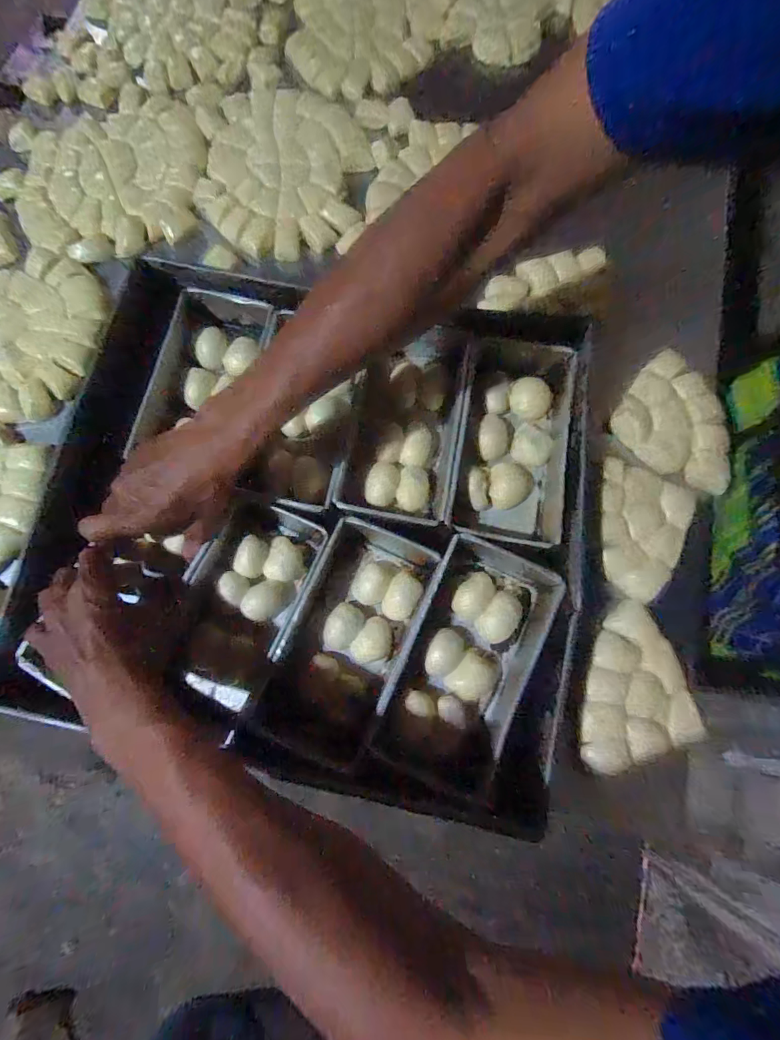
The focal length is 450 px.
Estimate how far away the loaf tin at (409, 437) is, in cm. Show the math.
Edge pixels: (437, 330), (398, 517)
Actual size ≈ 18.9 cm
Size in pixels = √((437 - 398)² + (517 - 330)²) = 191 px
Distance = focal length · actual size / size in pixels = 450 · 18.9 / 191 = 44.5 cm
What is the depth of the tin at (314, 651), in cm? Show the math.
Edge pixels: (393, 531), (295, 755)
Actual size ≈ 22.6 cm
Size in pixels = √((393 - 295)² + (755 - 531)²) = 244 px
Distance = focal length · actual size / size in pixels = 450 · 22.6 / 244 = 41.7 cm
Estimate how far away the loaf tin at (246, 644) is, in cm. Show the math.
Edge pixels: (325, 527), (226, 745)
Actual size ≈ 21.9 cm
Size in pixels = √((325 - 226)² + (745 - 527)²) = 239 px
Distance = focal length · actual size / size in pixels = 450 · 21.9 / 239 = 41.2 cm
